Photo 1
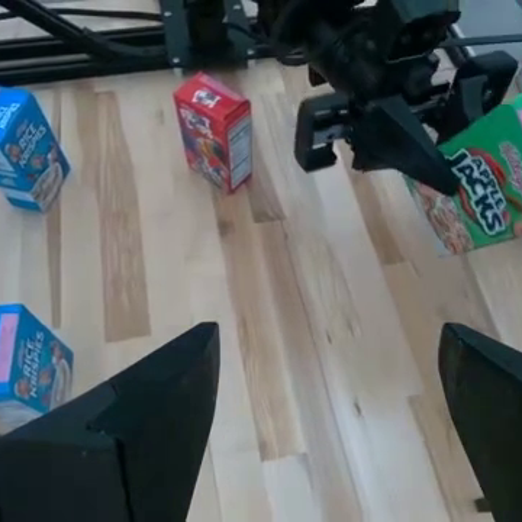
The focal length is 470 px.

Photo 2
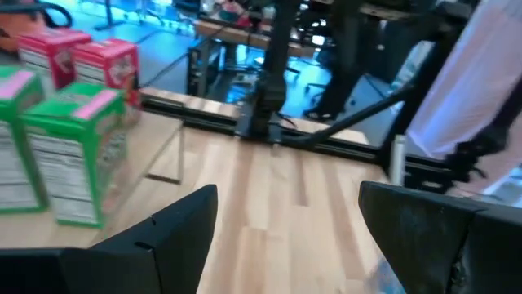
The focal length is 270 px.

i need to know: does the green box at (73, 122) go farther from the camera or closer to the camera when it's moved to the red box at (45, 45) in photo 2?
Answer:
farther
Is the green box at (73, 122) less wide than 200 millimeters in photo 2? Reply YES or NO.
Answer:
YES
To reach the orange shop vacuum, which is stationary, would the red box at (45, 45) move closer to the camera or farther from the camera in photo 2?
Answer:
farther
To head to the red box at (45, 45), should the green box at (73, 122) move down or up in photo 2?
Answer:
up
